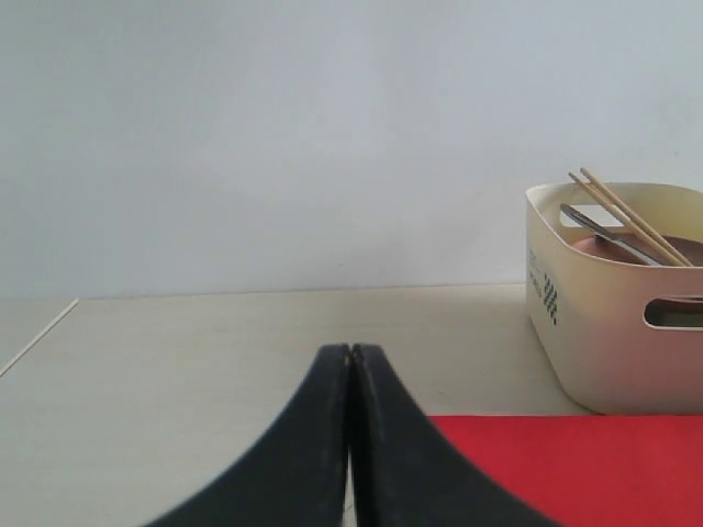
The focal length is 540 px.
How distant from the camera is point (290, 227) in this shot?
0.681 m

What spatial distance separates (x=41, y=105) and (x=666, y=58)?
70.2cm

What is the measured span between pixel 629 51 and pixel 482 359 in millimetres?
372

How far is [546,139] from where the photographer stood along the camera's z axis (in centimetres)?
63.4

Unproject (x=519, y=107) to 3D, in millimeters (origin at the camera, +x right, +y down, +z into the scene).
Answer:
(193, -151, 619)

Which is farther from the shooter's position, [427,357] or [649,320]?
[427,357]

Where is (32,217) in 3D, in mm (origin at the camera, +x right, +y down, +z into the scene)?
(-396, -27, 681)

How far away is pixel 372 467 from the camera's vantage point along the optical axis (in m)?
0.073

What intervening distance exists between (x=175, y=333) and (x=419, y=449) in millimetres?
592

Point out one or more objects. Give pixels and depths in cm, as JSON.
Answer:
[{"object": "bin", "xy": [617, 294], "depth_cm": 41.1}]

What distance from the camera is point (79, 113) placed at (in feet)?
2.068

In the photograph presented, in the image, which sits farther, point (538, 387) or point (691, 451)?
point (538, 387)

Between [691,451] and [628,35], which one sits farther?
[628,35]

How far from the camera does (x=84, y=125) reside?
2.085 ft

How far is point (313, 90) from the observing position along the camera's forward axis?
615 millimetres

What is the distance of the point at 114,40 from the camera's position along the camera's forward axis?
598 millimetres

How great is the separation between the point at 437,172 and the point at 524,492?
375 millimetres

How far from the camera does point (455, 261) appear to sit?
69.6 cm
